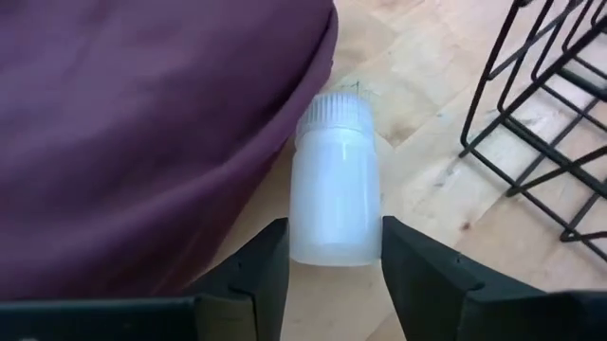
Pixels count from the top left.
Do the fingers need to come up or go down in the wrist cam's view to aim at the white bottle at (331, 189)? up
